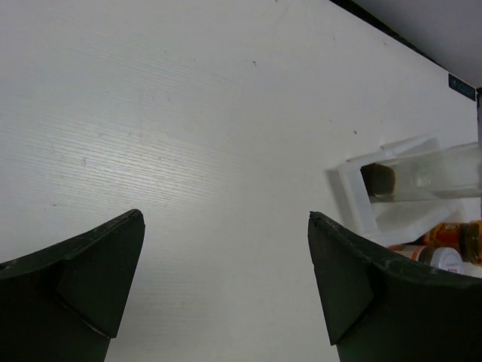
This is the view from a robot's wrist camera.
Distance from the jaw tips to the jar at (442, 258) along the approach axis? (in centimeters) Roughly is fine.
10 centimeters
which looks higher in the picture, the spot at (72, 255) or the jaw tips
the jaw tips
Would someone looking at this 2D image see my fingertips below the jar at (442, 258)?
no
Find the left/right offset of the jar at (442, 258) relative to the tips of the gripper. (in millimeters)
288 millimeters right
